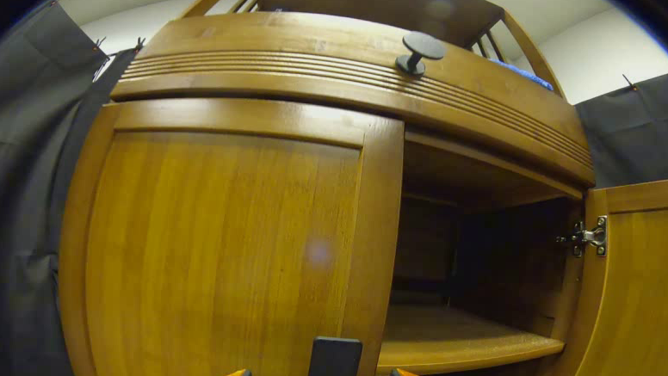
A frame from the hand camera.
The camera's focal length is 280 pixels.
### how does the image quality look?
it's fairly clear but has strong fisheye distortion and a faint hazy spot near the middle.

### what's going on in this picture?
it's a close, wide-angle view of a piece of wooden furniture with cabinet doors below a drawer, and dark fabric hanging around it.

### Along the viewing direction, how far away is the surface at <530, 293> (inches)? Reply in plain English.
Roughly 11.1 inches from the viewpoint.

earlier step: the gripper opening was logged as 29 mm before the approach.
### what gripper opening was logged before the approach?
it was logged as 29 mm.

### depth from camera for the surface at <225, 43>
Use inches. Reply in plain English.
The camera is 8.3 inches from the surface at <225, 43>.

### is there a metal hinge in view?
yes, there is

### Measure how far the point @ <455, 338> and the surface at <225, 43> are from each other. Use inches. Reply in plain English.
approx 16.4 inches

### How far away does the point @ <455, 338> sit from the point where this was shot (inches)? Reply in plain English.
9.5 inches.

